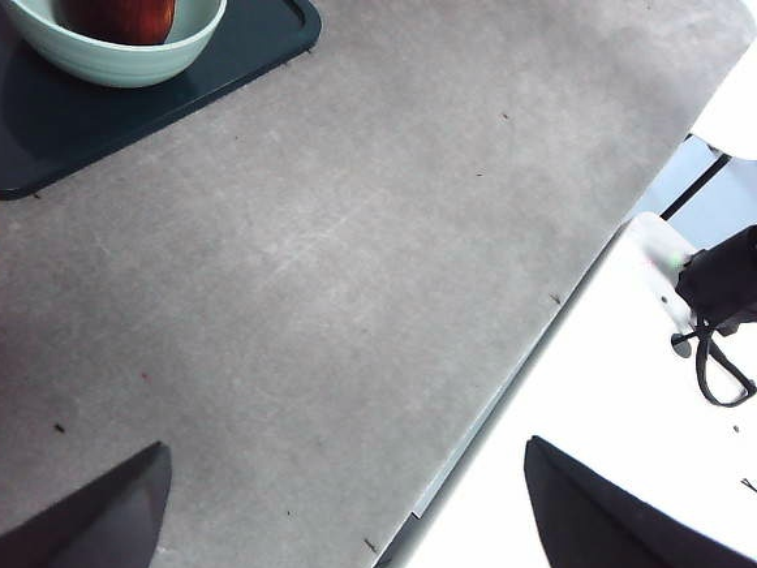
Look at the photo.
Horizontal direction for moving the red apple to the dark tray at pixel (20, 120)? (left/right)
left
Seen in this image, does the gripper lie left or right of the bowl at pixel (98, 61)?
right
Which vertical direction in the frame gets the red apple over to the dark tray at pixel (20, 120)?
down
